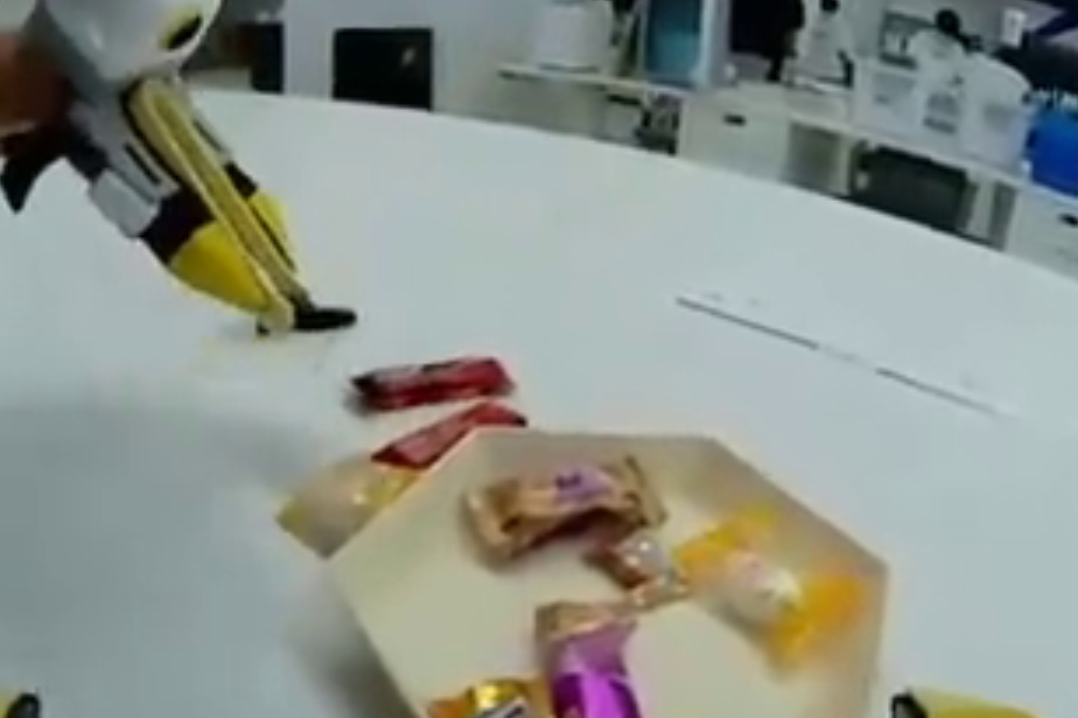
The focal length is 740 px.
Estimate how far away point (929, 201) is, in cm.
270.9
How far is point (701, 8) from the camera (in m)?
2.171
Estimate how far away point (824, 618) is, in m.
0.258
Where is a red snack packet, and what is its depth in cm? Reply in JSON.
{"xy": [456, 380], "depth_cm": 43.3}
